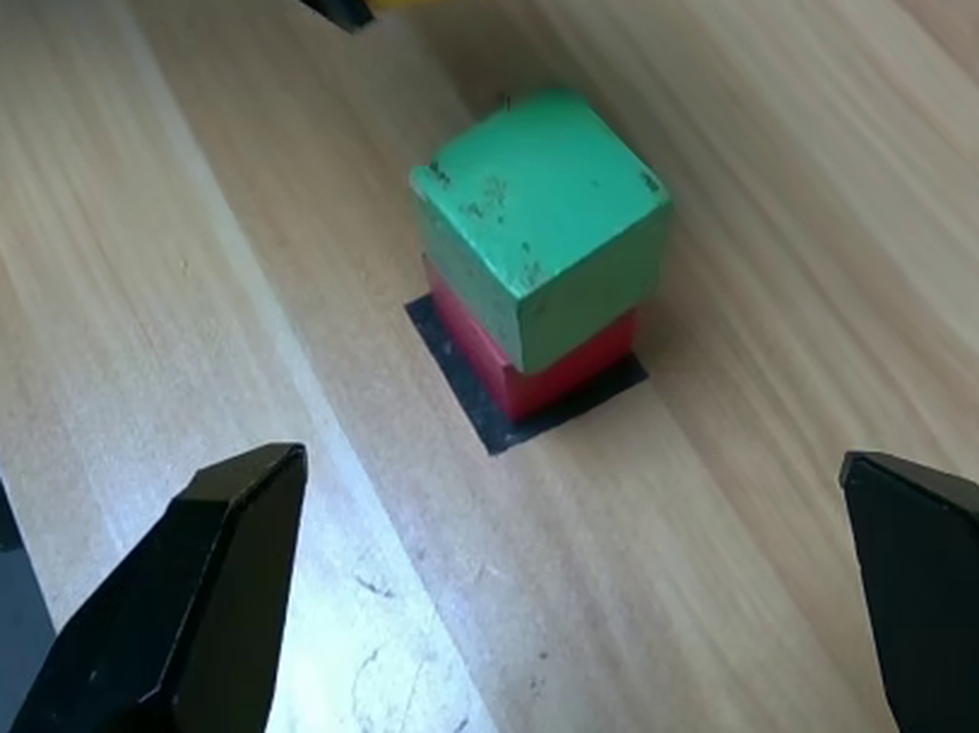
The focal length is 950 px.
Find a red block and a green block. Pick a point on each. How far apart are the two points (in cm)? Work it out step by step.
Red block: at (520, 392), depth ≈ 24.2 cm
Green block: at (547, 217), depth ≈ 19.6 cm
Offset in the image plane ≈ 3.5 cm
Depth offset = 24.2 - 19.6 = 4.6 cm
Distance = √(offset in the image plane² + depth offset²) = √(3.5² + 4.6²) = 5.8 cm
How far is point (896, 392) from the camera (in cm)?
25.4
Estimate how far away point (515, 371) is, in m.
0.231
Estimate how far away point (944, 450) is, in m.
0.247
